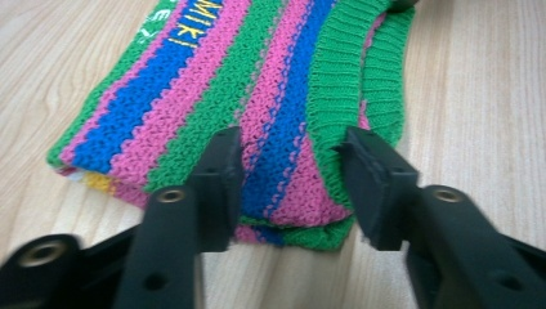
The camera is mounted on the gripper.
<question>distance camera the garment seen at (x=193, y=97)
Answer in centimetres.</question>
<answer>11</answer>
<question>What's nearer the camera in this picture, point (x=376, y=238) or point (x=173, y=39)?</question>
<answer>point (x=376, y=238)</answer>
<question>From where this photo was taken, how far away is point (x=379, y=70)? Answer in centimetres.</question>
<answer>13</answer>
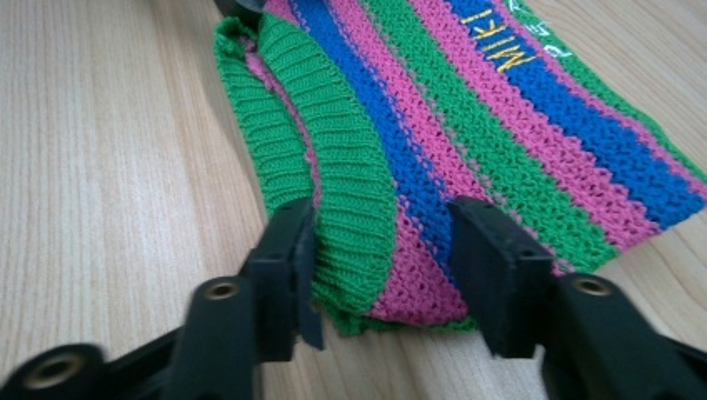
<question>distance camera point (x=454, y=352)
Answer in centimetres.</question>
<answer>10</answer>
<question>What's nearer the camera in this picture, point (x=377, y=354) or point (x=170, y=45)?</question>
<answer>point (x=377, y=354)</answer>
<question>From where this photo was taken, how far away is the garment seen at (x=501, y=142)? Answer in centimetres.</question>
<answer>10</answer>
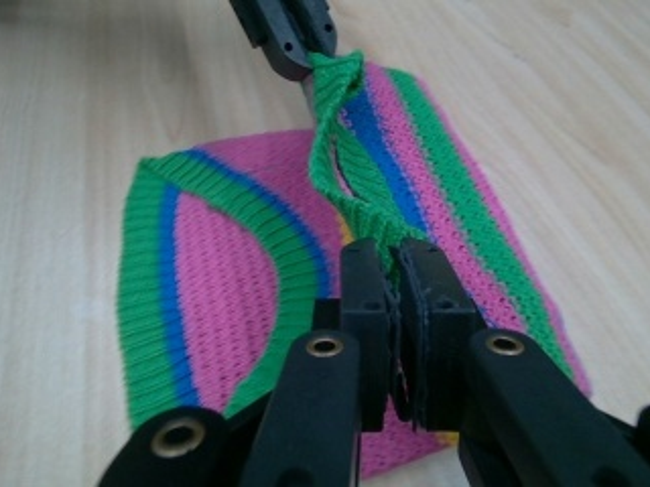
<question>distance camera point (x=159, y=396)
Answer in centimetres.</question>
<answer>16</answer>
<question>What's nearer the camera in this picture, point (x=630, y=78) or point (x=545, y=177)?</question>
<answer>point (x=545, y=177)</answer>
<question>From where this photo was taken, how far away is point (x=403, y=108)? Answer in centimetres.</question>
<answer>25</answer>
